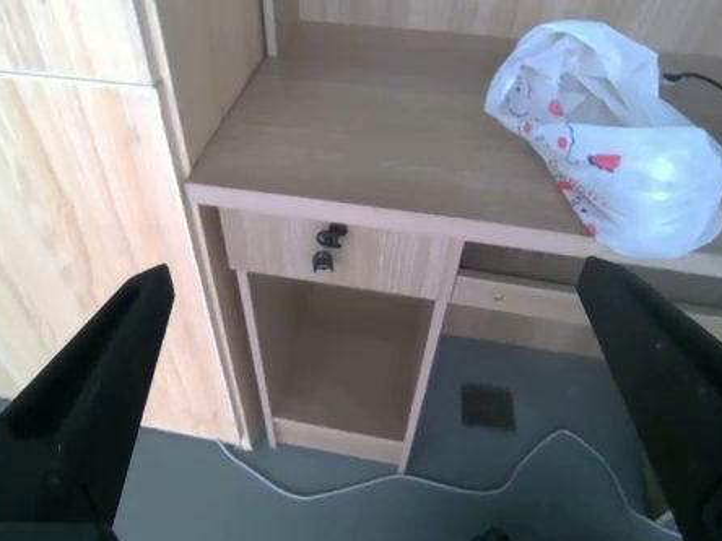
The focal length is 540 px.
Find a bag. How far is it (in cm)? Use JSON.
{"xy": [639, 168], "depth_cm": 47.4}
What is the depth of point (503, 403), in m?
1.15
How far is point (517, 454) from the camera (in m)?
1.08
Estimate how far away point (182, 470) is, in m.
1.07
